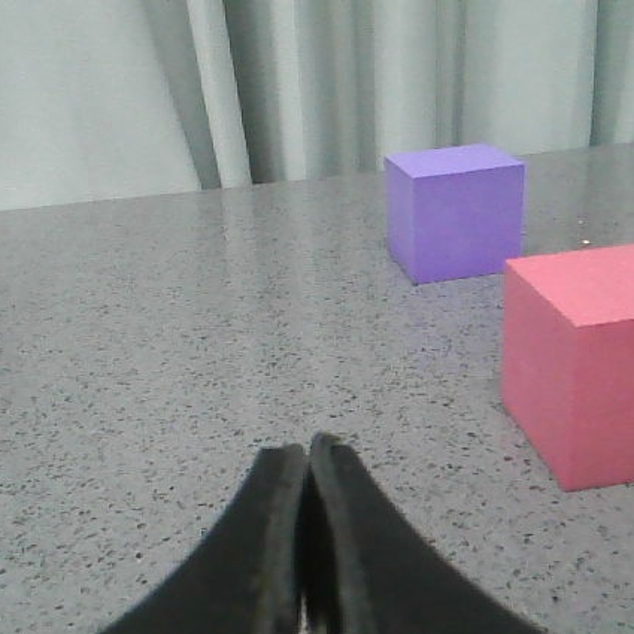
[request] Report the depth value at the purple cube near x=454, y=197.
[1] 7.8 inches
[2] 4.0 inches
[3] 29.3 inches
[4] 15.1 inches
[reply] 4
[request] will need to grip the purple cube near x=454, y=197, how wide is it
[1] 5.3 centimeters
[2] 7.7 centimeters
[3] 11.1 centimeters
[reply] 2
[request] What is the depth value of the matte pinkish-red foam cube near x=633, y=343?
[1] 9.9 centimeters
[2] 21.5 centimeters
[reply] 2
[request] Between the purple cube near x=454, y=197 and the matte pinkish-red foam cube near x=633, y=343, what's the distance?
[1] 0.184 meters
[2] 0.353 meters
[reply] 1
